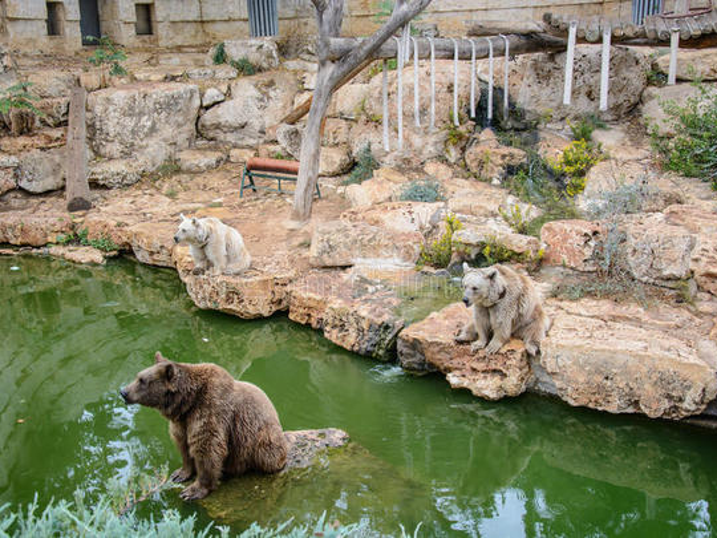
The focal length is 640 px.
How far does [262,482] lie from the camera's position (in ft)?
15.9

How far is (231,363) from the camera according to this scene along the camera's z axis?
768 cm

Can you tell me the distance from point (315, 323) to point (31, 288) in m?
4.90

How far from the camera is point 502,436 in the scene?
20.5 feet

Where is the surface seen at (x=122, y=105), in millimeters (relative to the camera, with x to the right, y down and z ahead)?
(-5066, -3509, 13602)

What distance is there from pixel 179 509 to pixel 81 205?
28.9 ft

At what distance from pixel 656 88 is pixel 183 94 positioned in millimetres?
9671

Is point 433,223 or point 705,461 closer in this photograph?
point 705,461

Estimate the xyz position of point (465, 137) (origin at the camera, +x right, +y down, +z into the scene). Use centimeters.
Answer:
(197, -243, 1186)

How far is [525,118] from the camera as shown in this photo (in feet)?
39.8

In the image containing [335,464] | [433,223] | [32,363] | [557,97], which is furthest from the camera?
[557,97]

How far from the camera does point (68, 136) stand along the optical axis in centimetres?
1291

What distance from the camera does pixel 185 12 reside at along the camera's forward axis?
676 inches

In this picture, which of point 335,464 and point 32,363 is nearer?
point 335,464

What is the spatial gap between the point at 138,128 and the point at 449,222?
8202 millimetres

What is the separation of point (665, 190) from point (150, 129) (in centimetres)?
1024

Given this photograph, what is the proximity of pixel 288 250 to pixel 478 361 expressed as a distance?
3927 millimetres

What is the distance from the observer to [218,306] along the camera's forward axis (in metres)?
8.57

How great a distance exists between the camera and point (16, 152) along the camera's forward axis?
12.8 m

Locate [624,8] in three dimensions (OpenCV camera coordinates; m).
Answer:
(6.28, -6.14, 15.26)

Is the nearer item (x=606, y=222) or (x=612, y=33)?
(x=606, y=222)

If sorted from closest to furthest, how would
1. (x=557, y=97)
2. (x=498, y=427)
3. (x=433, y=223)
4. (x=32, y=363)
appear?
(x=498, y=427)
(x=32, y=363)
(x=433, y=223)
(x=557, y=97)

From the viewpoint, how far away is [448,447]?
20.0ft
